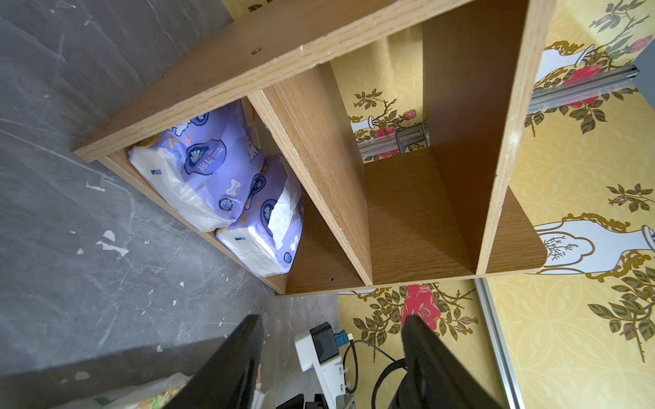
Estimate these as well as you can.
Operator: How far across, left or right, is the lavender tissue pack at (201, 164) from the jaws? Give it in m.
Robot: Left by 0.121 m.
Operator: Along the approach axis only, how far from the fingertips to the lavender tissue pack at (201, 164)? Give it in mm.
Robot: Roughly 146 mm.
